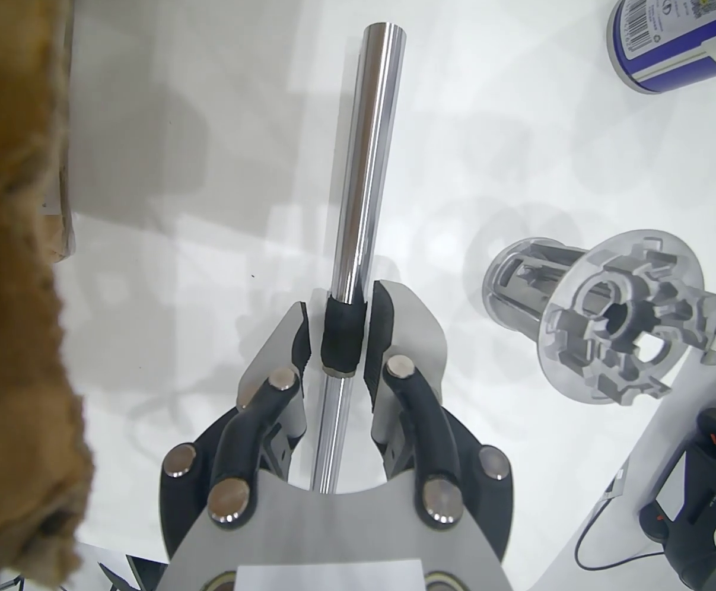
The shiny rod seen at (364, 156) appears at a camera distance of 0.120 meters.
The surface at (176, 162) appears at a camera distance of 0.122 meters.
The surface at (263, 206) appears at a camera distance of 0.131 meters.
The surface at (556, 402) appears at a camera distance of 0.164 meters.
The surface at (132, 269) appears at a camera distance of 0.134 meters.
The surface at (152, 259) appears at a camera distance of 0.134 meters.
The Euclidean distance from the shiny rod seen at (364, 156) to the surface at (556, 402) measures 0.169 meters.
